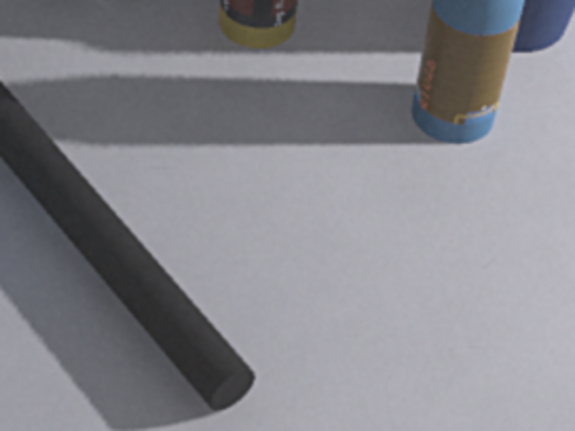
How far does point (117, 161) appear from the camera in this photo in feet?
2.87

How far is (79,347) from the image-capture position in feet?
2.62

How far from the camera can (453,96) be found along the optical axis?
875mm

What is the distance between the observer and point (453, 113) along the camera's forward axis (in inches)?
34.79

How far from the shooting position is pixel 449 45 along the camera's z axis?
2.798 ft

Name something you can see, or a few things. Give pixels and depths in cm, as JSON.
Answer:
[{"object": "hammer", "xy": [30, 151], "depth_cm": 84.0}]

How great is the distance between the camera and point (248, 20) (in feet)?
3.02
